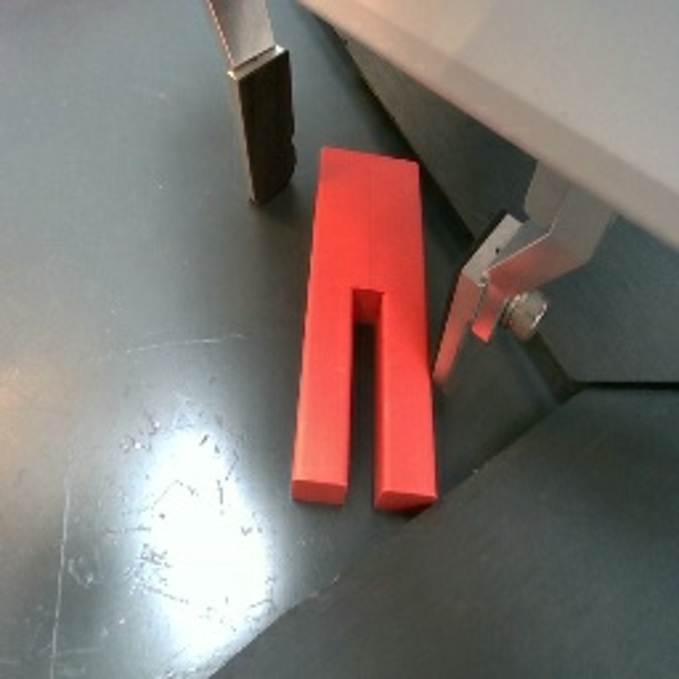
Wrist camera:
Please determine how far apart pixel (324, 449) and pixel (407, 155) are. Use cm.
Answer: 11.8 cm
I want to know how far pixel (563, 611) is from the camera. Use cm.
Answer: 8.2 cm
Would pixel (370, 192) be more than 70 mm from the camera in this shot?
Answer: Yes
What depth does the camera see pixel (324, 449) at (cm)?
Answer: 11.5 cm
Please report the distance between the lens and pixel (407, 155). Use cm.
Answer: 18.8 cm
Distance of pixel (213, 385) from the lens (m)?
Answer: 0.136 m
